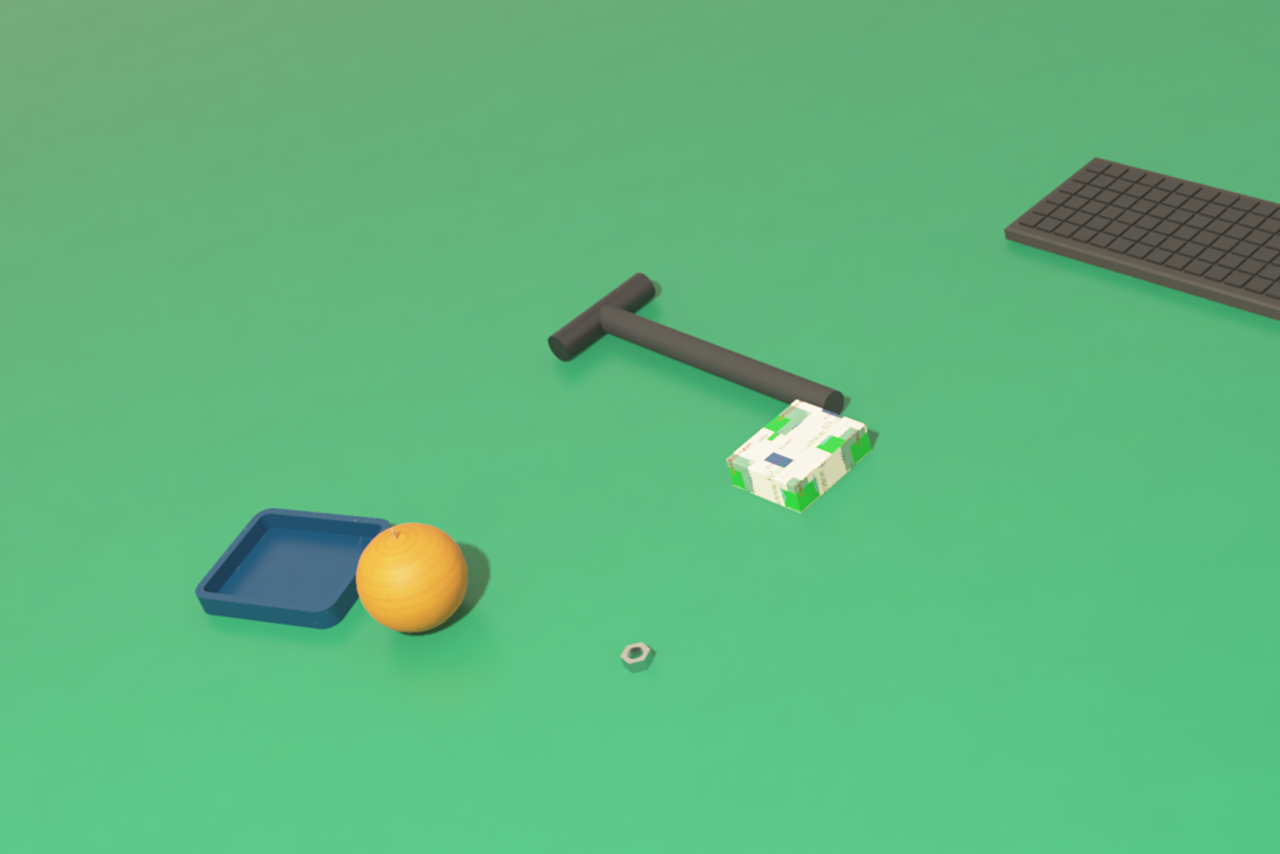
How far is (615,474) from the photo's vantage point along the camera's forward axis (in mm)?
1646

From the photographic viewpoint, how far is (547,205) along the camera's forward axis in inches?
80.24

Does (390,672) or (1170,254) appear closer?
(390,672)

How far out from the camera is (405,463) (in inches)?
68.26

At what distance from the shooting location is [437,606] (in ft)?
4.951

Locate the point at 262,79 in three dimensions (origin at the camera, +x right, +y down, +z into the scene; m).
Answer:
(-0.462, -0.425, 2.476)

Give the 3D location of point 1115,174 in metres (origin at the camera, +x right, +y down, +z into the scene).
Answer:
(0.420, -0.223, 1.787)

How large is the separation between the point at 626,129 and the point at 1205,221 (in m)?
0.668

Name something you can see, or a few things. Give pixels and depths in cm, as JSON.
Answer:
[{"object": "nut", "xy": [635, 653], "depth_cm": 145.9}, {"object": "box", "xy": [799, 455], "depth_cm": 155.9}]

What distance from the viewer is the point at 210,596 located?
1619 mm

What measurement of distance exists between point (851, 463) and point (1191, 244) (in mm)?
357

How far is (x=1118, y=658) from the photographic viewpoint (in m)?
1.342

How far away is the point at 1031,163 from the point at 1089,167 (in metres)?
0.075

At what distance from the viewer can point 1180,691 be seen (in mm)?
1305

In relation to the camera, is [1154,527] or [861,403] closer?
[1154,527]

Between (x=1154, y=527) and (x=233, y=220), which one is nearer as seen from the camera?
(x=1154, y=527)

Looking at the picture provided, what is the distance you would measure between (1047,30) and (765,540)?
797 millimetres

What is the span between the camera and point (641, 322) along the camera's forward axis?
1.771 meters
